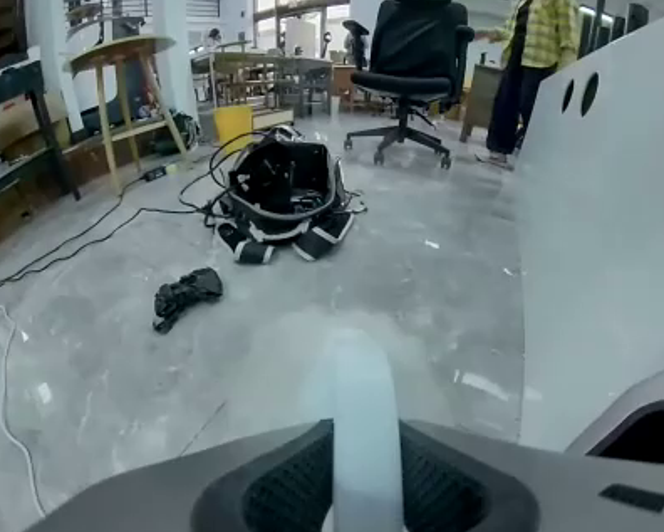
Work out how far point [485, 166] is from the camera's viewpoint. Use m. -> Looks like 1.391 m.
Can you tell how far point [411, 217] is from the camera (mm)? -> The camera is 760 mm from point [411, 217].
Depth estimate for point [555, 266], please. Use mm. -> About 359 mm from the camera.
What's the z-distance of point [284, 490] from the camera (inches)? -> Estimated at 2.4 in.
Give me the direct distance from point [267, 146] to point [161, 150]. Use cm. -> I get 175.1 cm.
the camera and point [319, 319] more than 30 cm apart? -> yes
